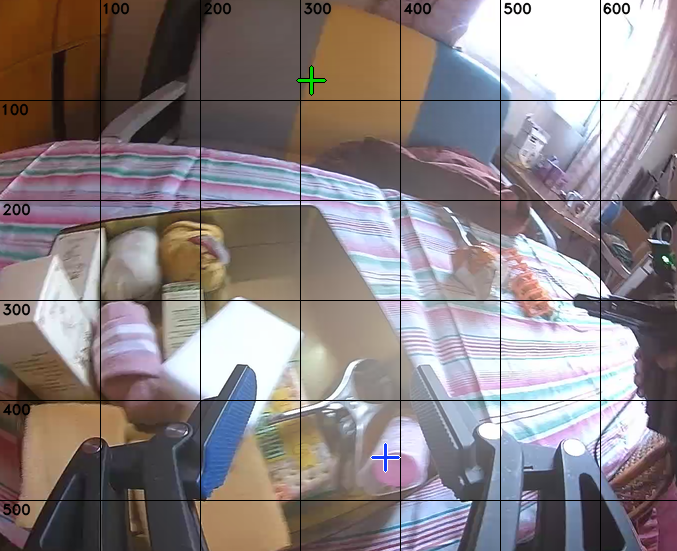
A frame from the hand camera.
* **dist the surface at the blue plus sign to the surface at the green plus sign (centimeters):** 94.5
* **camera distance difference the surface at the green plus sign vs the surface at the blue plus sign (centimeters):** 64.7
